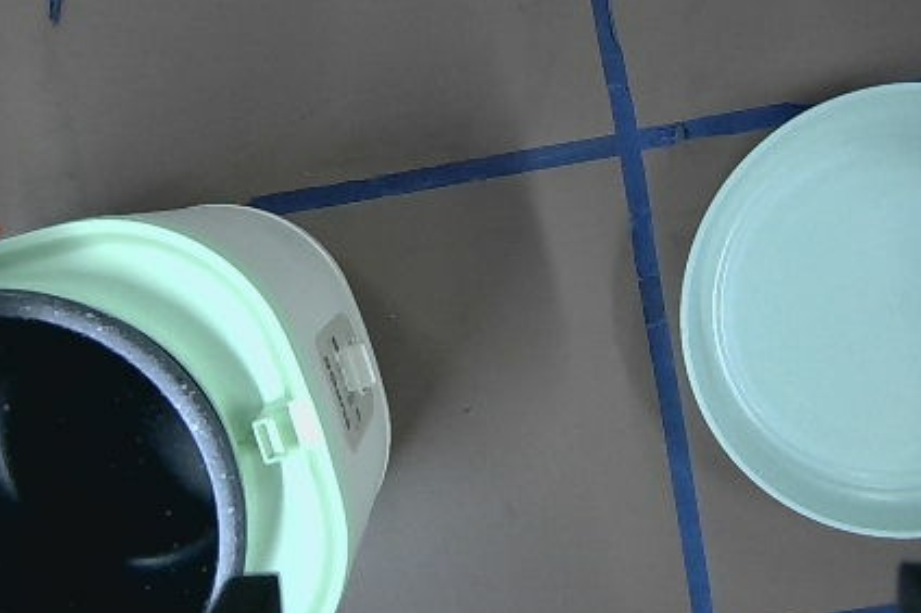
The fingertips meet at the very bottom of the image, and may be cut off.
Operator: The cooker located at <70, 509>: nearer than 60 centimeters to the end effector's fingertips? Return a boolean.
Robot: true
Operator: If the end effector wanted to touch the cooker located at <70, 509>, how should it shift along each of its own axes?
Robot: 18.9 centimeters left, 7.9 centimeters down and 23.8 centimeters forward
